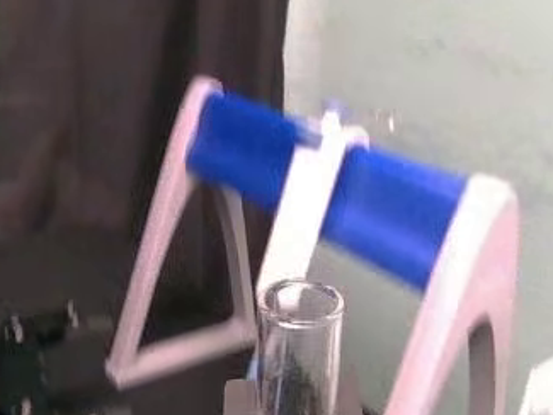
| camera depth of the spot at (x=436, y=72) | 33.1 inches |
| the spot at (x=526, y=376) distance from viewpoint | 32.7 inches |
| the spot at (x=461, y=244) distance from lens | 14.6 inches |
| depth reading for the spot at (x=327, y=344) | 5.6 inches |
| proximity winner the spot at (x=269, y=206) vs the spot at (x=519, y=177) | the spot at (x=269, y=206) |
